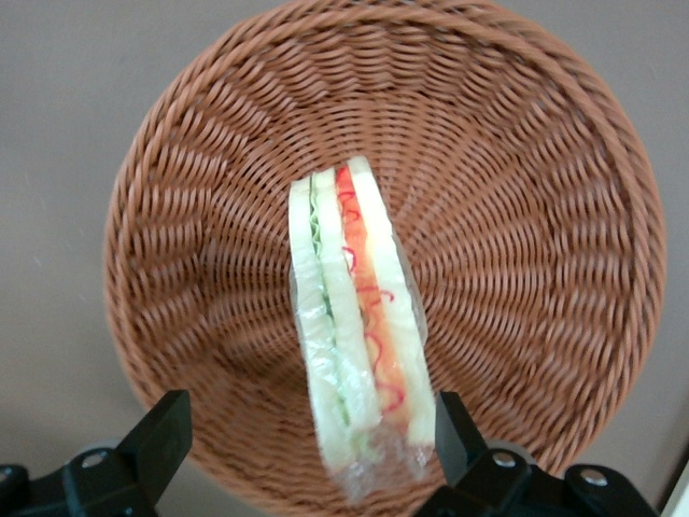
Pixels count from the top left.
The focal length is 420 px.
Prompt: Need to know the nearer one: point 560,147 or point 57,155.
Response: point 560,147

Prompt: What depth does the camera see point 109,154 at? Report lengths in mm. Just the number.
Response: 260

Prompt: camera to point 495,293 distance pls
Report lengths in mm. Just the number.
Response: 260

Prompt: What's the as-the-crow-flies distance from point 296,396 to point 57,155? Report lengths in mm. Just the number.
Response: 215

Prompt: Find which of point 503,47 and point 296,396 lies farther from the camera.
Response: point 296,396

